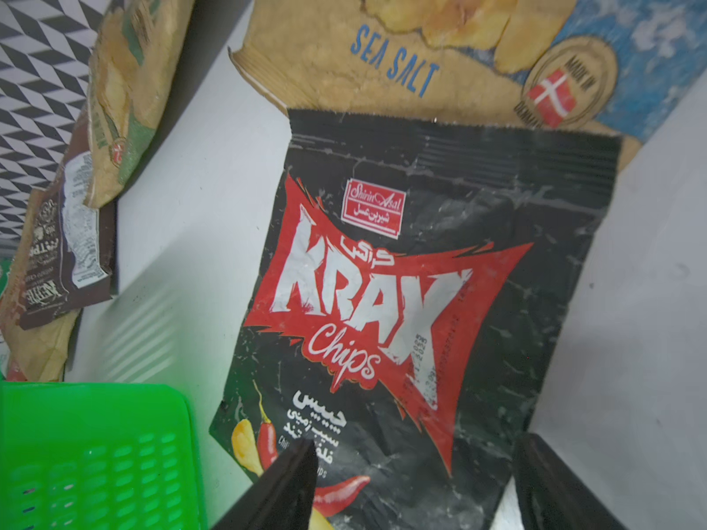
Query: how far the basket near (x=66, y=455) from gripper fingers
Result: I estimate 7.3 in.
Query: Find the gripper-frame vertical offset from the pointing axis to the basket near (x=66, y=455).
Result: Shift 2.2 in down.
